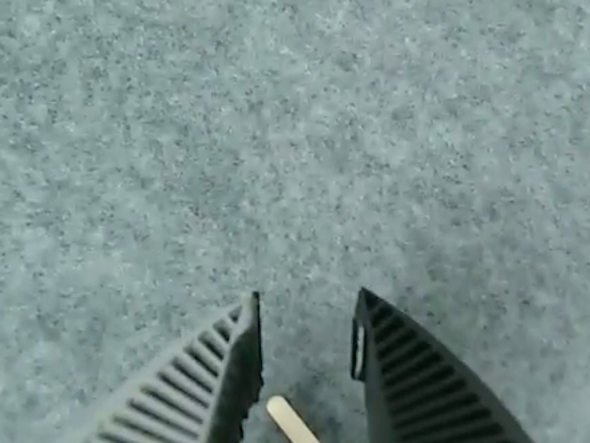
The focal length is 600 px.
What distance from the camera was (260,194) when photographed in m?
0.19

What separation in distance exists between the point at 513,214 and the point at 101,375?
0.458 ft

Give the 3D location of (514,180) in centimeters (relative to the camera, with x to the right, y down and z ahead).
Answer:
(7.7, -1.5, 20.8)

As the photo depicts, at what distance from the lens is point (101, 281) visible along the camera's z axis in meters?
0.17

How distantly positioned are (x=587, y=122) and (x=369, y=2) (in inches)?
3.63

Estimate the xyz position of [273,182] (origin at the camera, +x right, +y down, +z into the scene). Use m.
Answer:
(-0.007, -0.012, 0.191)

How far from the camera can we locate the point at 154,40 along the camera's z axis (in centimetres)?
19.8

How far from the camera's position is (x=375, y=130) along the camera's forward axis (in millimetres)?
203

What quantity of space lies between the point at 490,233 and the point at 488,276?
0.01m

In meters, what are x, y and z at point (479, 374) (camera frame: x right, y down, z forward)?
(0.057, 0.047, 0.184)

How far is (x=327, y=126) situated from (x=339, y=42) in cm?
3.3

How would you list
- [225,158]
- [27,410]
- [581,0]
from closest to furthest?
[27,410]
[225,158]
[581,0]

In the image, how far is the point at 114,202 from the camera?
18.0 centimetres

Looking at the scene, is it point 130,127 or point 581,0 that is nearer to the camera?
point 130,127

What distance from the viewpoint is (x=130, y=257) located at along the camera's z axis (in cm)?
17.6

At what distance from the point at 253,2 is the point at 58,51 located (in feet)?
0.21

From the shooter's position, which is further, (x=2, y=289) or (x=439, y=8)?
(x=439, y=8)

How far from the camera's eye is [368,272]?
18.7 centimetres

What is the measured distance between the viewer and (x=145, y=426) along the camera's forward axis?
0.09 meters

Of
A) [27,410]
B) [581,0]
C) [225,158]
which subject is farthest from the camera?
[581,0]

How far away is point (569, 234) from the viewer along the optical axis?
0.21 m

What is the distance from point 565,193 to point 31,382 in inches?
7.06

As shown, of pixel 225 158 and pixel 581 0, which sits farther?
pixel 581 0
